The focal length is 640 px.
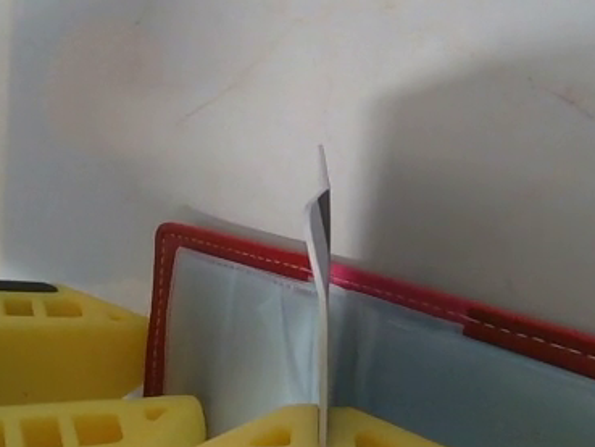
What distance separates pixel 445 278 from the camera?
0.388 feet

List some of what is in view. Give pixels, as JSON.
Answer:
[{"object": "pale credit card", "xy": [321, 294]}]

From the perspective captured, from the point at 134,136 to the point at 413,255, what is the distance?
11.7 cm

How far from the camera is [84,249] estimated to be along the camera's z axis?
0.772 feet

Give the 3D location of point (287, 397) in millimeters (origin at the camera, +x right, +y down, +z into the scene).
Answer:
(-2, 41, 151)

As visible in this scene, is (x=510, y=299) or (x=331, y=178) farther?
(x=331, y=178)

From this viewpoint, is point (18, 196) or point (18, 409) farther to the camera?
point (18, 196)

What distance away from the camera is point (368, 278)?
0.13 meters

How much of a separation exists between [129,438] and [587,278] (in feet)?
0.33

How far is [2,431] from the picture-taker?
0.437ft

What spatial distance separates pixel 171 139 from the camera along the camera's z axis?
19.0 centimetres

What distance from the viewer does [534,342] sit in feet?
0.34

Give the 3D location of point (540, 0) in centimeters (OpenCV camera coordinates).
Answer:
(4.1, -3.7, 10.4)

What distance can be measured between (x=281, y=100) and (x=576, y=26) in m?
0.07

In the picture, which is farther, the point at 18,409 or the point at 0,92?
the point at 0,92

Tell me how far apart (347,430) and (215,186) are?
10.2 cm

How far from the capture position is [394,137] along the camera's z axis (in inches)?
5.01

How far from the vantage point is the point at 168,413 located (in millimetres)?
151
